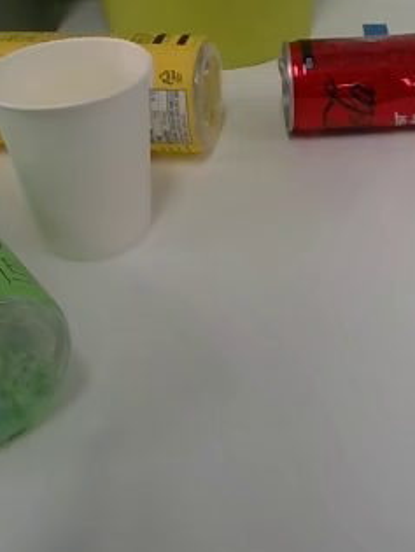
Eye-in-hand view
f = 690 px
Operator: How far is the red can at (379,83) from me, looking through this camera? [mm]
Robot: 356
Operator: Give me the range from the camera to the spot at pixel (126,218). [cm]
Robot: 30.7
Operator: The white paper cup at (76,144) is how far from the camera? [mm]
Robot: 266
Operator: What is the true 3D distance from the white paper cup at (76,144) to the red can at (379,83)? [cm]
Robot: 17.7
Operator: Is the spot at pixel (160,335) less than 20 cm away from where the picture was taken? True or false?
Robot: false
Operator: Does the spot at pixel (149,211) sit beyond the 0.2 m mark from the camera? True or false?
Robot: true
